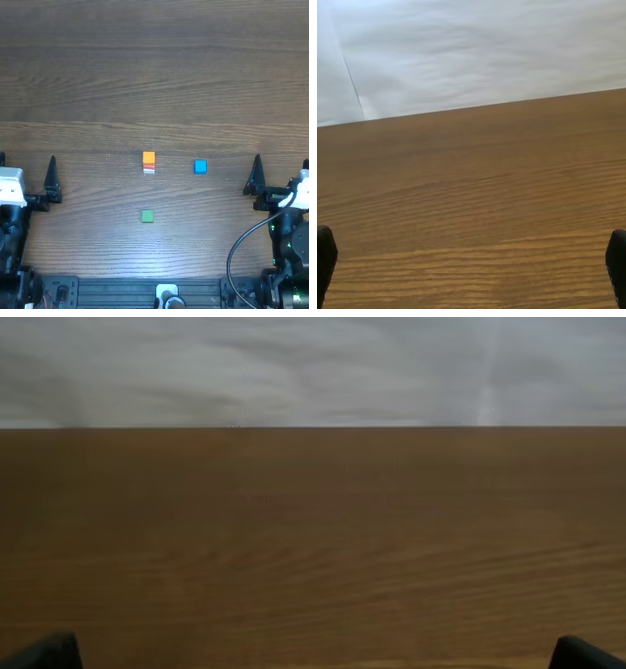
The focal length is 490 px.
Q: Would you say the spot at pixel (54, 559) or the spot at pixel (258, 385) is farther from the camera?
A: spot at pixel (258, 385)
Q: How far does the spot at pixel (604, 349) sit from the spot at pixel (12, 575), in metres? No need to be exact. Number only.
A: 0.70
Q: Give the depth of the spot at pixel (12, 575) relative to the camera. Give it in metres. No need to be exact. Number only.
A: 0.38
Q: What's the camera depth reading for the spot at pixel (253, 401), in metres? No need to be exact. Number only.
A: 0.63
